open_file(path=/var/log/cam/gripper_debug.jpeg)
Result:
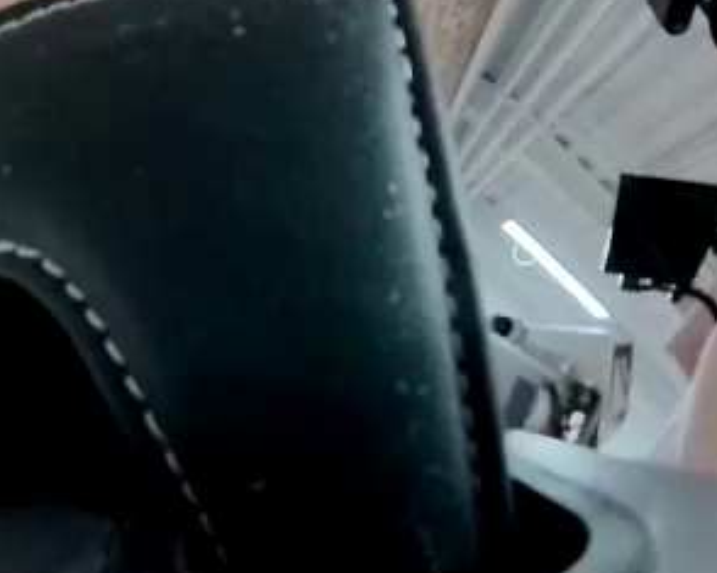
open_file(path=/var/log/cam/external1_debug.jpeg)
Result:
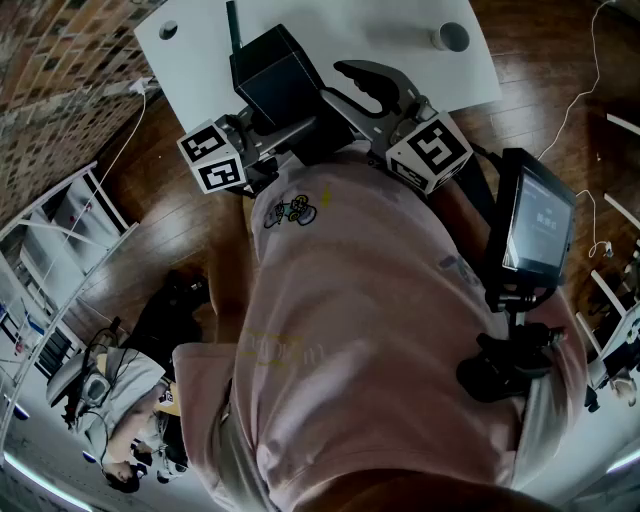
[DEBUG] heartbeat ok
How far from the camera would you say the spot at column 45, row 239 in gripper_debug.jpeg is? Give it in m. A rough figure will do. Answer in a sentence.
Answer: The depth of the spot at column 45, row 239 in gripper_debug.jpeg is 0.06 m.
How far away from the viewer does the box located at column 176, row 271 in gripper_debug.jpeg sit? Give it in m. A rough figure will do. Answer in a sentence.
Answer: The distance from the camera to the box located at column 176, row 271 in gripper_debug.jpeg is 0.07 m.
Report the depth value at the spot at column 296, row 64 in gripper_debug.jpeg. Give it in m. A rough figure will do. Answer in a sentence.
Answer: The photo places the spot at column 296, row 64 in gripper_debug.jpeg at a depth of 0.07 m.
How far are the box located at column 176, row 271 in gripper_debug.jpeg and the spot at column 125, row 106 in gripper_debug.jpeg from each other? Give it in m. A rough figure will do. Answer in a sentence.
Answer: The segment joining the box located at column 176, row 271 in gripper_debug.jpeg and the spot at column 125, row 106 in gripper_debug.jpeg has a length of 0.03 m.
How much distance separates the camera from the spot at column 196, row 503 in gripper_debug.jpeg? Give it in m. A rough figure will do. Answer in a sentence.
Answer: From where the picture was taken, the spot at column 196, row 503 in gripper_debug.jpeg is about 0.07 m away.
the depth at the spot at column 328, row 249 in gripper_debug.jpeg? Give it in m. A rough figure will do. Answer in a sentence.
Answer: The spot at column 328, row 249 in gripper_debug.jpeg lies at roughly 0.07 m from the camera.
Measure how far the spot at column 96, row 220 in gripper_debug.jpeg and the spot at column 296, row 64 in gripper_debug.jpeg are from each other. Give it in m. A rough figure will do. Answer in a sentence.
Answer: The distance of the spot at column 96, row 220 in gripper_debug.jpeg from the spot at column 296, row 64 in gripper_debug.jpeg is about 0.05 m.
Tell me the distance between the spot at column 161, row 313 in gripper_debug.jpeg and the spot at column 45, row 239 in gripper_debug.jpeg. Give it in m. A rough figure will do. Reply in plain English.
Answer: Straight-line distance, the spot at column 161, row 313 in gripper_debug.jpeg to the spot at column 45, row 239 in gripper_debug.jpeg: 0.03 m.
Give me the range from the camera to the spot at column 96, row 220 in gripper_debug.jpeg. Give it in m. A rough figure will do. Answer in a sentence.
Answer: The distance between the camera and the spot at column 96, row 220 in gripper_debug.jpeg comes out to 0.06 m.
